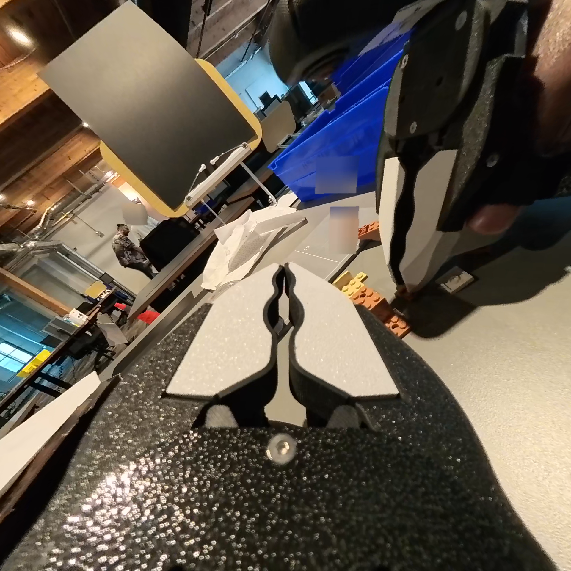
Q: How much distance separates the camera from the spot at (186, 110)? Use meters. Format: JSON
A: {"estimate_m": 0.572}
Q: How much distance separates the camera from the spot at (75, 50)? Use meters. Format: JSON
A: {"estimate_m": 0.562}
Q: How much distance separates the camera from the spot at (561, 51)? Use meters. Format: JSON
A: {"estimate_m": 0.097}
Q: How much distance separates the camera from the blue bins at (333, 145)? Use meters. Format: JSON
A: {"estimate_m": 0.347}
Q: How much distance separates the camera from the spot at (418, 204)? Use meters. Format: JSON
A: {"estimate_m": 0.147}
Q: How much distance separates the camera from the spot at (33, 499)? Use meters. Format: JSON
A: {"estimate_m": 0.211}
